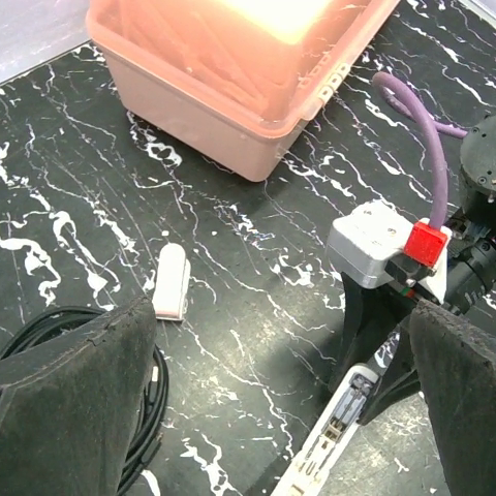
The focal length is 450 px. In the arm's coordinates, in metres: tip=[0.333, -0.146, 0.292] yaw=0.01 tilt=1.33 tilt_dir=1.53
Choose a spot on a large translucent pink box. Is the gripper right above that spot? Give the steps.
Large translucent pink box: pixel (227, 67)
Where the gripper would land: (225, 405)
Offset right in the picture ~ -0.024 m
Offset up in the picture ~ 0.240 m
Picture right, in the arm's axes = (cos(yaw), sin(yaw)) = (cos(0.01), sin(0.01)) = (1.000, 0.010)
Picture up, in the arm's axes = (-sin(yaw), cos(yaw)) = (-0.010, 1.000)
Move = offset right * picture right + offset up * picture up = -0.024 * (1.000, 0.010) + 0.240 * (-0.010, 1.000) = (-0.026, 0.240) m
Target = tip + move = (0.333, -0.146) + (-0.026, 0.240) = (0.307, 0.094) m
Distance to move = sqrt((-0.026)**2 + 0.240**2) = 0.241 m
Lined up (within 0.02 m)? 0.241 >= 0.02, so no
